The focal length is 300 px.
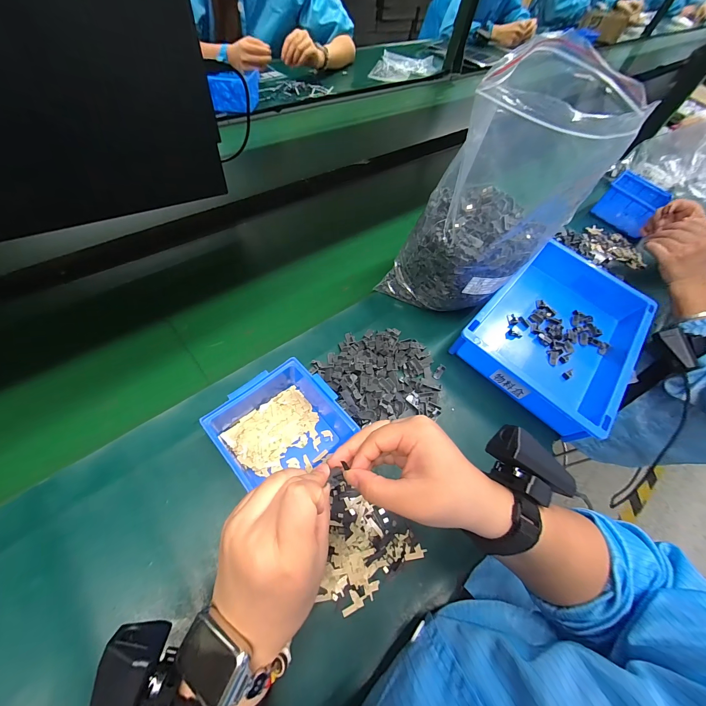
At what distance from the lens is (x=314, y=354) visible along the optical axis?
43.0 centimetres

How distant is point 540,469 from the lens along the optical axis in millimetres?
238

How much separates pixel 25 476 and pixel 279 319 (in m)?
0.32

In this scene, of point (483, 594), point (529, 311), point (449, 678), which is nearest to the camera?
point (449, 678)

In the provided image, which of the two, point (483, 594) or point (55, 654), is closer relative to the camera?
point (55, 654)

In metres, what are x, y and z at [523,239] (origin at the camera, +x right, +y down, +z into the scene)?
(0.228, -0.152, 0.401)

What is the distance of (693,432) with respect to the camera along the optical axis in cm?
55.0

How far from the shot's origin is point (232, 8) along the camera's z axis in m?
0.92

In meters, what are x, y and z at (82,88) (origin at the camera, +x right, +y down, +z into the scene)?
(-0.316, -0.310, 0.350)

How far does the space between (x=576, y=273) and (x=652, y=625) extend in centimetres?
52.0

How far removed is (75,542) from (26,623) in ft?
0.20

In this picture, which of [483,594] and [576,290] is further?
[576,290]

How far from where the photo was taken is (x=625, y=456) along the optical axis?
70.9cm

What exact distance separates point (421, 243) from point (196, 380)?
14.13 inches

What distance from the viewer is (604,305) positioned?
1.768 feet

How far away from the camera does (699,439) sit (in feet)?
1.85

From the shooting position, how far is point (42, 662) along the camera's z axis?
0.25 metres

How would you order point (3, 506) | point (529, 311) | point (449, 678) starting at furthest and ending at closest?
1. point (529, 311)
2. point (3, 506)
3. point (449, 678)

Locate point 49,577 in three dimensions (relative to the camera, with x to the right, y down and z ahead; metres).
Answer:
(-0.285, 0.211, 0.281)

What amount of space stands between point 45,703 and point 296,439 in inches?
11.01

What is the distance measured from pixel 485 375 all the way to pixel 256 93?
94.4cm

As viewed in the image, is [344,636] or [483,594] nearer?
[344,636]

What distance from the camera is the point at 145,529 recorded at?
0.31 meters
